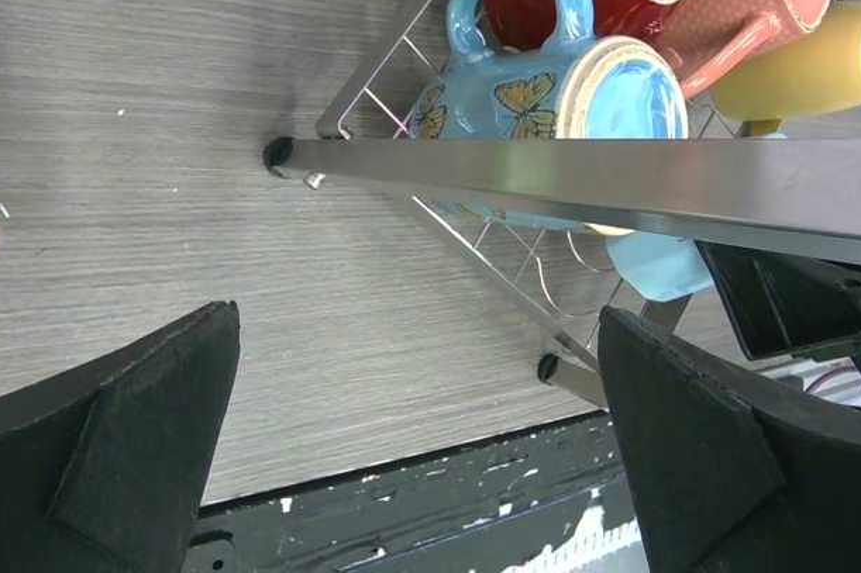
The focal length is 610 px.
If the photo were cut vertically halfway between the yellow mug located at [827, 73] and the butterfly mug located at [586, 87], would the yellow mug located at [827, 73] be on the right or left piece?
(a) right
(b) left
=> a
After swapping the positions of the yellow mug located at [827, 73] and the butterfly mug located at [586, 87] in an editor, which side of the yellow mug located at [827, 73] is the butterfly mug located at [586, 87] on, right or left?
(a) right
(b) left
=> a
Hooking the pale pink mug located at [753, 6] and towing it leftward across the picture would take it which way, away from the centre or toward the centre?
(a) away from the centre
(b) toward the centre
=> b
Comparing closeness to the camera, which of these claims is accurate: the yellow mug located at [827, 73] is nearer or the butterfly mug located at [586, 87] is nearer?
(a) the butterfly mug is nearer
(b) the yellow mug is nearer
=> a
